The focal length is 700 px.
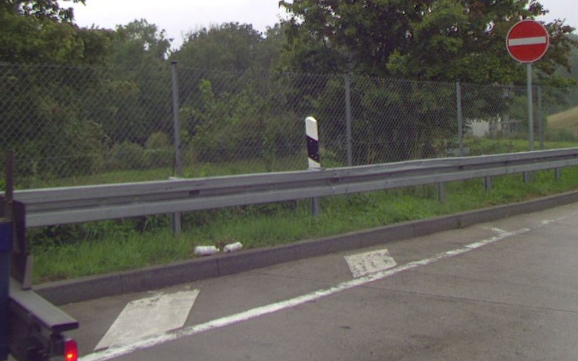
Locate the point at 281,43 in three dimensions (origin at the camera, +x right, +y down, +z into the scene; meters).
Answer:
(-0.22, -3.93, 20.57)

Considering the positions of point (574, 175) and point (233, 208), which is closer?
point (233, 208)

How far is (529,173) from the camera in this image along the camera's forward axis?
1217cm

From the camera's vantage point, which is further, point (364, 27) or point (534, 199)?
point (364, 27)

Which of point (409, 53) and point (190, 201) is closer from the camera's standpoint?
point (190, 201)

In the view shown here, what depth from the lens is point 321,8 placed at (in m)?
19.1

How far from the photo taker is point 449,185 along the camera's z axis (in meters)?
11.4

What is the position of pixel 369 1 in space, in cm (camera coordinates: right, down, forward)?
(213, -453, 1819)

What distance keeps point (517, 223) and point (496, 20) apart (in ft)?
43.2

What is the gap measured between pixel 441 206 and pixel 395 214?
922 millimetres

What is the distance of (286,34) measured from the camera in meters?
19.8

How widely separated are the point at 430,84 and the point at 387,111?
8.39 feet

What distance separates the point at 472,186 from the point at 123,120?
66262 millimetres

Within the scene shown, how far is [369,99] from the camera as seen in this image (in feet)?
59.1

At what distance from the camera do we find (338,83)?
18.0 meters

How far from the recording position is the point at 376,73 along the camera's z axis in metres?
18.7

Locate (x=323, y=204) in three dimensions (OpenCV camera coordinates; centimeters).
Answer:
(44, 28, 906)

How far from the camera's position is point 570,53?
2036 centimetres

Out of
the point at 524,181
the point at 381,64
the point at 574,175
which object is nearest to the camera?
the point at 524,181

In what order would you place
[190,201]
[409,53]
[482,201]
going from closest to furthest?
[190,201] → [482,201] → [409,53]

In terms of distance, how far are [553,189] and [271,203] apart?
5.71 meters

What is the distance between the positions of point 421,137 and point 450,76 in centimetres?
250

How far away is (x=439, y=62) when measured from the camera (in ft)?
58.9
